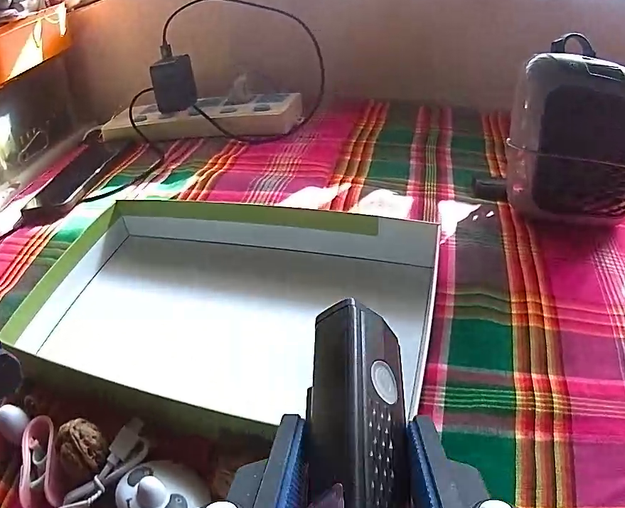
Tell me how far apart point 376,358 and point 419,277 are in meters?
0.160

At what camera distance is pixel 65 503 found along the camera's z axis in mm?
157

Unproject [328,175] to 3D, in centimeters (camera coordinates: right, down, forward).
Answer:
(1.3, -7.0, 38.4)

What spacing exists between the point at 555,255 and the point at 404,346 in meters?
0.145

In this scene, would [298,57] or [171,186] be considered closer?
[171,186]

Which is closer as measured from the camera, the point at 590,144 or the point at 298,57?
the point at 590,144

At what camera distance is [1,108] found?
468mm

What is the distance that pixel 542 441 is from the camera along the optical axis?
0.571 ft

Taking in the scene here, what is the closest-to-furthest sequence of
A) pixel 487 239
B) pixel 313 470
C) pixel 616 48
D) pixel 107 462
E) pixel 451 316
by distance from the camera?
pixel 313 470
pixel 107 462
pixel 451 316
pixel 487 239
pixel 616 48

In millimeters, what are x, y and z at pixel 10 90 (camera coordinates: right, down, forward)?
(-419, -242, 471)

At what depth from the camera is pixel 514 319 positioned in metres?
0.237

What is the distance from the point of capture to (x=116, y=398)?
0.628 ft

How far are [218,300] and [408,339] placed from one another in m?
0.118

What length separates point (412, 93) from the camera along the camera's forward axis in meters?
0.523

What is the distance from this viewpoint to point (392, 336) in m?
0.129

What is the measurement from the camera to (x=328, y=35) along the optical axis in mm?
504

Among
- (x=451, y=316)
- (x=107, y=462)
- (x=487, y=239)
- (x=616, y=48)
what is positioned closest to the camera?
(x=107, y=462)

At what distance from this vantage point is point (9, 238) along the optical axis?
1.218 feet

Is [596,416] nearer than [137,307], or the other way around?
[596,416]

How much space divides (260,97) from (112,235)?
0.268 m

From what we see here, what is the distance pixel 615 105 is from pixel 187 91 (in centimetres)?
45.5

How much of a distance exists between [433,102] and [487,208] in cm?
24.7

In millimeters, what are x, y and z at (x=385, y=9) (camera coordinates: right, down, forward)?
(79, -298, 465)
